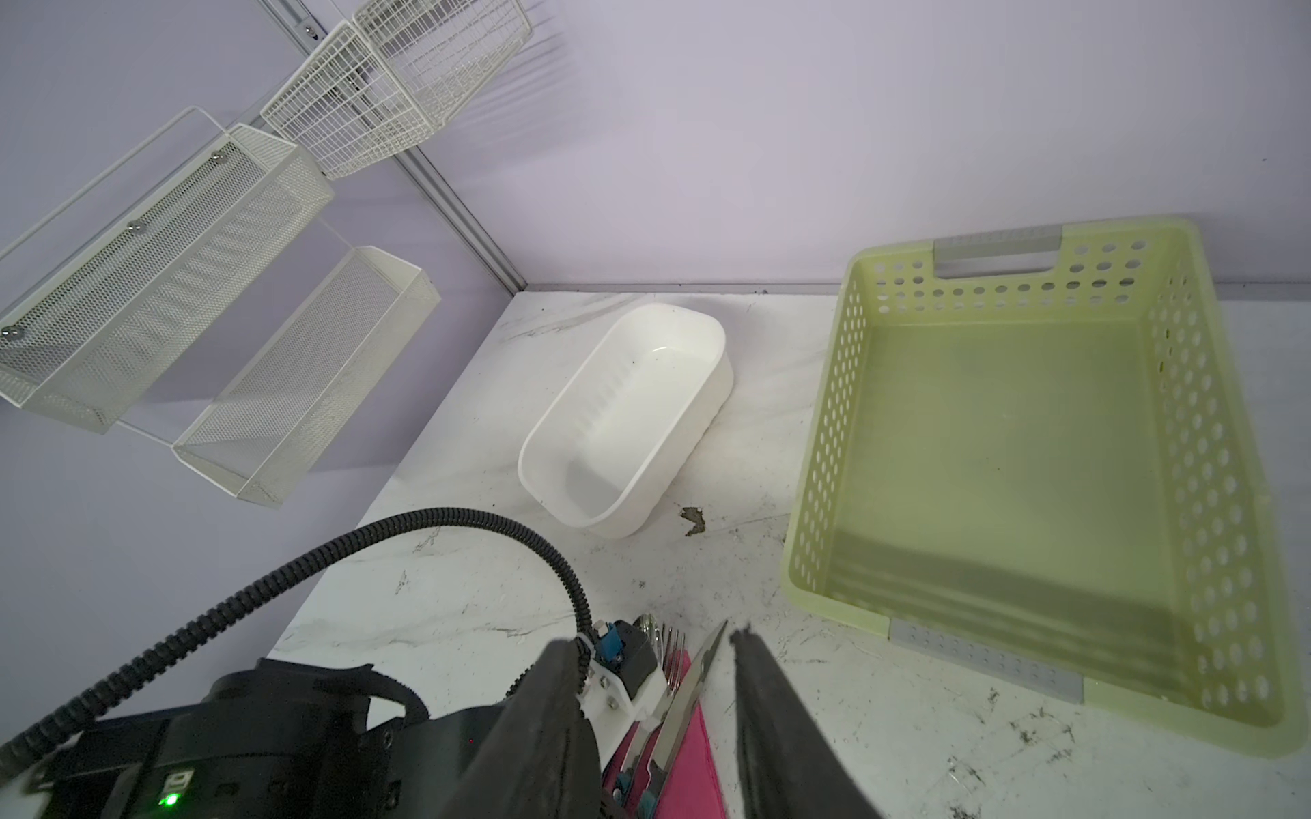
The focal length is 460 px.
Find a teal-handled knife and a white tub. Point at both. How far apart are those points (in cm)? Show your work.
Teal-handled knife: pixel (689, 692), depth ≈ 35.7 cm
White tub: pixel (608, 448), depth ≈ 53.5 cm
Offset across the image ≈ 17.7 cm
Depth offset = 53.5 - 35.7 = 17.8 cm
Distance = √(offset across the image² + depth offset²) = √(17.7² + 17.8²) = 25.1 cm
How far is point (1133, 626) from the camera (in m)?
0.267
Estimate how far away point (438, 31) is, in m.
0.489
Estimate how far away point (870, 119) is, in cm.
38.5
